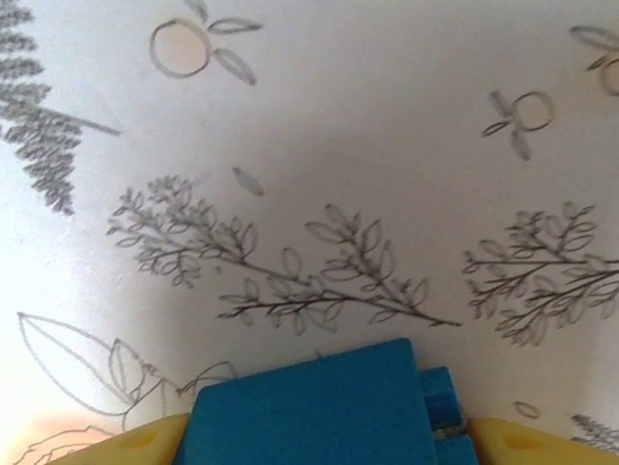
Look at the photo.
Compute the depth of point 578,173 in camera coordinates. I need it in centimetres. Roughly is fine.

~8 centimetres.

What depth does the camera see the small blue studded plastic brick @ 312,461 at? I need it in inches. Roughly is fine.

~3 inches.

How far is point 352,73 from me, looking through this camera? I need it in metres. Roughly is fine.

~0.07 metres.

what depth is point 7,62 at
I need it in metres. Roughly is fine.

~0.08 metres.

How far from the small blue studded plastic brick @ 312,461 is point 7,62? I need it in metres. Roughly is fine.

~0.07 metres.

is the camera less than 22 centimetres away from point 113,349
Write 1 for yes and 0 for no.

1

